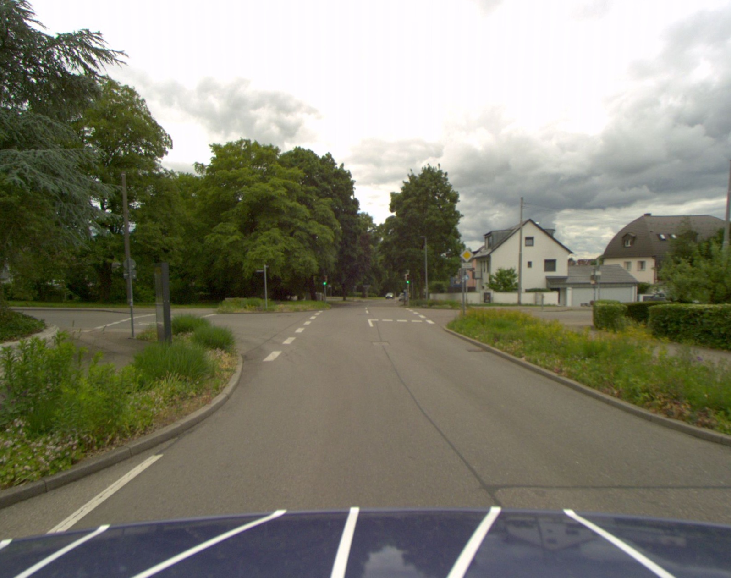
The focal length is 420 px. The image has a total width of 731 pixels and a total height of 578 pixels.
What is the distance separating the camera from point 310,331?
56.1ft

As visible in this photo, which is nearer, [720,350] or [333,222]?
[720,350]

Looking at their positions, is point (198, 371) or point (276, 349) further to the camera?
point (276, 349)

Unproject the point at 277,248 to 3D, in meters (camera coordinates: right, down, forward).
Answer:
(-7.14, -3.26, 33.38)

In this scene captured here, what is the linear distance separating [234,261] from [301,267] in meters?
5.44

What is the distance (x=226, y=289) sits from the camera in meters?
55.8

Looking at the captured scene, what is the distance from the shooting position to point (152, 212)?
30.9 meters

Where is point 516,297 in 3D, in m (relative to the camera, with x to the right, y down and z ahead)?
(13.36, 0.77, 37.33)

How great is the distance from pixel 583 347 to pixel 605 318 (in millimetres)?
8328

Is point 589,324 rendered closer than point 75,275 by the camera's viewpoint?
Yes

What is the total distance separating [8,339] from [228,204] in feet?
109

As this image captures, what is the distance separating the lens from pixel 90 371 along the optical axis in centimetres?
471

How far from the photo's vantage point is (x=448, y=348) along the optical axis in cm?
1290

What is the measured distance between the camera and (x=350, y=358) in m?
11.4

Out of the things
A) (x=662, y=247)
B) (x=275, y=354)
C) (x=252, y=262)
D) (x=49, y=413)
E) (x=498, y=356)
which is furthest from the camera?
(x=662, y=247)

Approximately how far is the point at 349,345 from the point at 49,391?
9.09 metres

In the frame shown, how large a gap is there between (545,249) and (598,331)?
2798cm

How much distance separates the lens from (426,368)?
9.74m

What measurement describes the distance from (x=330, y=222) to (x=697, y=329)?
32262 mm

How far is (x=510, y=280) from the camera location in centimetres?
3979

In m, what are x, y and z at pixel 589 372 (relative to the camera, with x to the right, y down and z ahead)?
(4.05, 1.51, 7.61)

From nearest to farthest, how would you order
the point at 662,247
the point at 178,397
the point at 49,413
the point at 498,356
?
the point at 49,413 < the point at 178,397 < the point at 498,356 < the point at 662,247

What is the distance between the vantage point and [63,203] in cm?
1089
